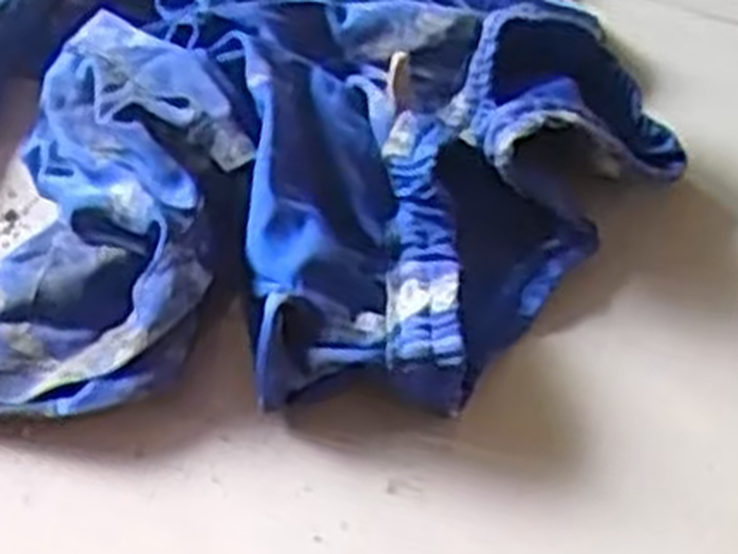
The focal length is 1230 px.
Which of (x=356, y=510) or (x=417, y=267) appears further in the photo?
(x=417, y=267)

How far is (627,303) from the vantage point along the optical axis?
1.791ft

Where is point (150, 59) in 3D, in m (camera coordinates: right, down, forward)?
(-0.102, -0.102, 0.583)

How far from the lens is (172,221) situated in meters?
0.512

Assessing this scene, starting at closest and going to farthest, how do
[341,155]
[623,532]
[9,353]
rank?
[623,532], [9,353], [341,155]

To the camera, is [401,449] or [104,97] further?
[104,97]

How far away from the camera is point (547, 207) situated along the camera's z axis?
0.552 meters

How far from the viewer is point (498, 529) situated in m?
0.467

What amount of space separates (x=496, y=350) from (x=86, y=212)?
0.186 metres

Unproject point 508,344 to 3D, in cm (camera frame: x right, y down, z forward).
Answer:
(5.9, 2.9, 51.9)

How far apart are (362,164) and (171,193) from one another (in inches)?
3.46

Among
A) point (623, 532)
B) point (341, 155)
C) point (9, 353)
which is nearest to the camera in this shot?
point (623, 532)

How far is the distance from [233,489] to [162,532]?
0.031 metres

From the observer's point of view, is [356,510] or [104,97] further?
[104,97]

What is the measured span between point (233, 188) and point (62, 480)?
0.497 ft

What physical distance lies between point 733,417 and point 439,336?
0.128 metres

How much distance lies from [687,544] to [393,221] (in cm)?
18.6

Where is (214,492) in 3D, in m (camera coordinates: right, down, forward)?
(-0.060, 0.083, 0.472)

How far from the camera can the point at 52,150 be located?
0.581m

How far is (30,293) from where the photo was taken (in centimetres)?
52.7

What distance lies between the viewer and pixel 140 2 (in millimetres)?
661

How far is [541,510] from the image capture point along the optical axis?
0.473 m

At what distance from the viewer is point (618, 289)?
55.1 cm
